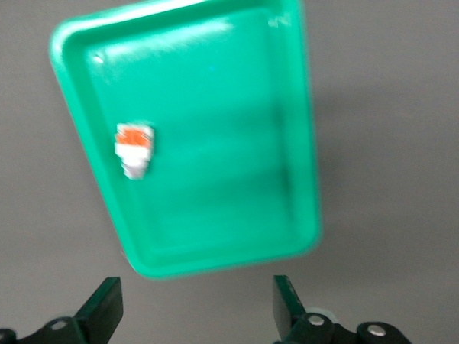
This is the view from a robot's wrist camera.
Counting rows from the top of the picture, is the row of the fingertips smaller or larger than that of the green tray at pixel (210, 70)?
larger
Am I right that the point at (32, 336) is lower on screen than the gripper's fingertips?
yes
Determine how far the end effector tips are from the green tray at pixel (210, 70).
10.4 inches
